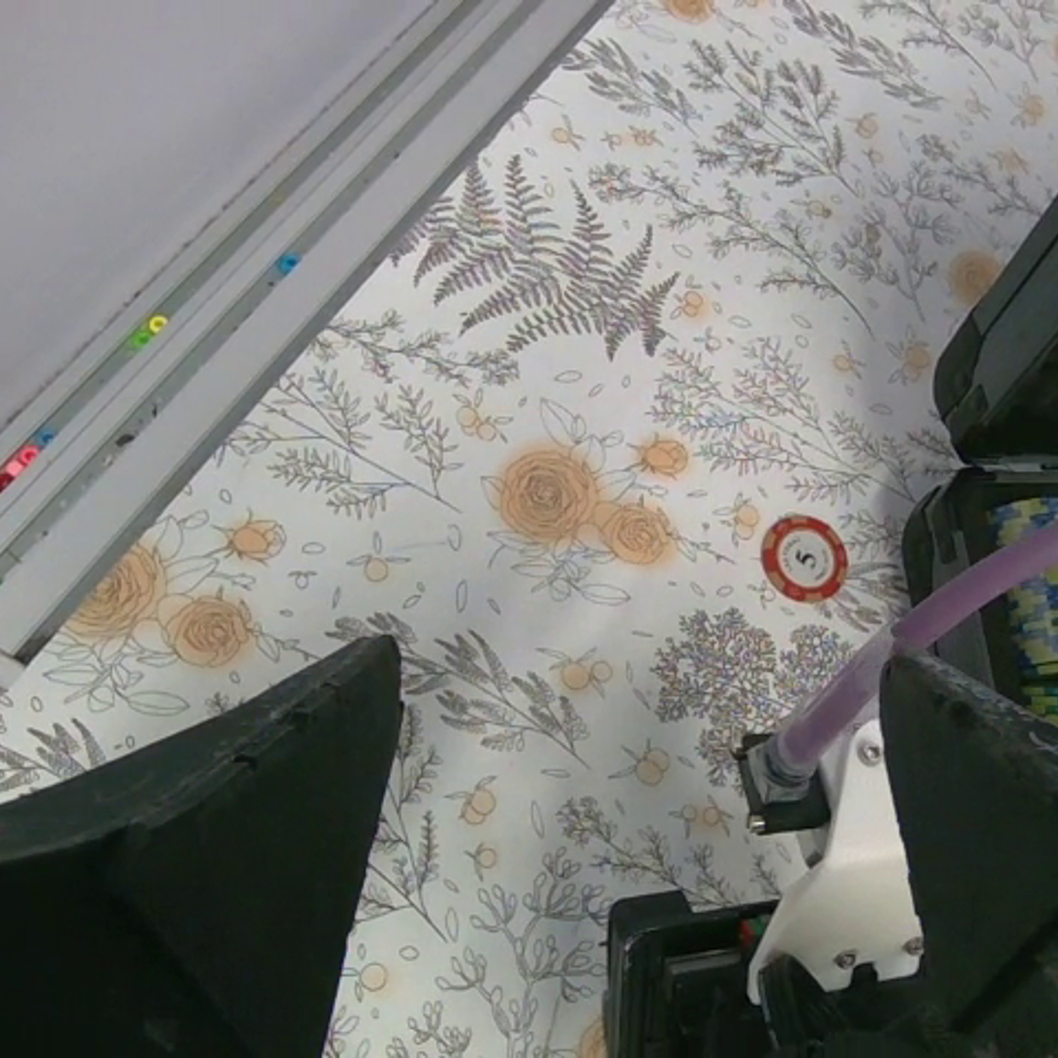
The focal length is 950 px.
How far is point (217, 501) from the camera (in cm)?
36.8
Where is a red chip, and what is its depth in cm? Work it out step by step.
Position in the image: (803, 549)
Opposite edges: (763, 558), (847, 558)
Span in pixels = 847 − 763 = 84 px
Actual span ≈ 3.9 cm
Distance = focal length × actual span / span in pixels = 950 × 3.9 / 84 = 44.1 cm
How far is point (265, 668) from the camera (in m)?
0.353
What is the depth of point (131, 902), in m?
0.071
